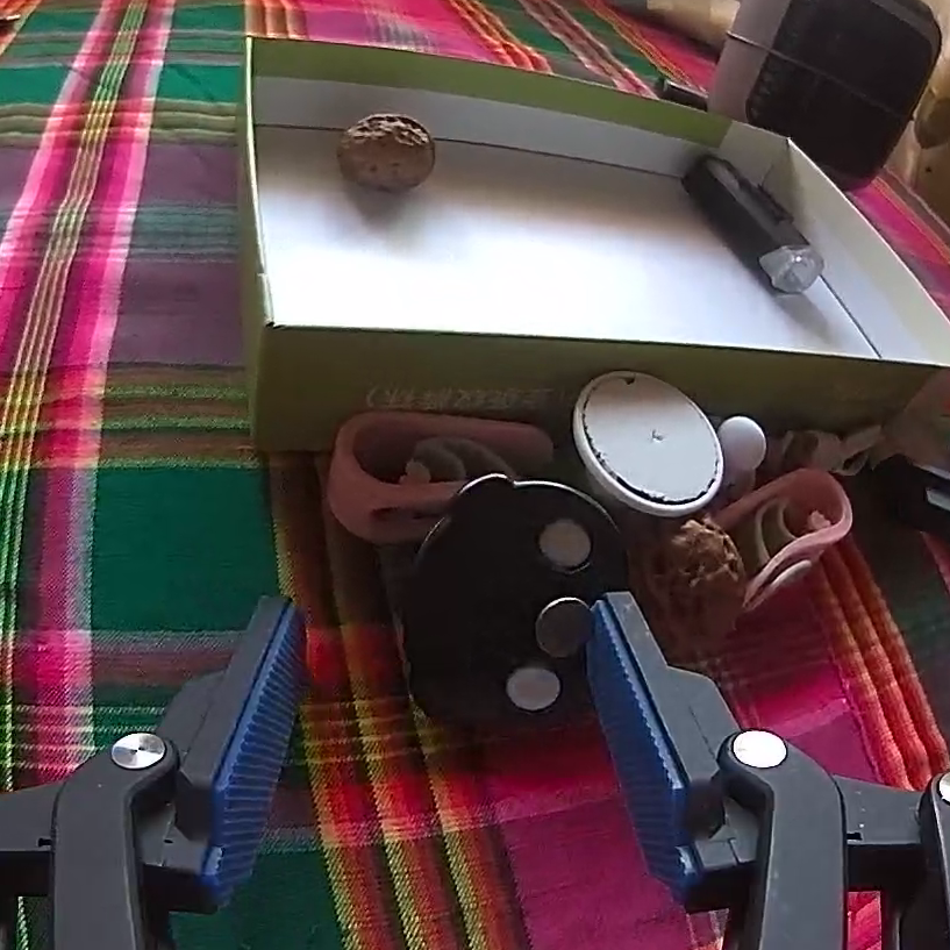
### Could you tell me whether the walnut would fit into a gap 0.054 m wide? (yes/no)
Yes.

### What is the distance between the camera and the shallow box? In m, please. Round it.
0.14

### How far are the black disc at x=504, y=605 and the shallow box at x=562, y=349 from each other? In m, please. Round it.
0.05

### Which has the lower depth value, the black disc or the walnut?
black disc

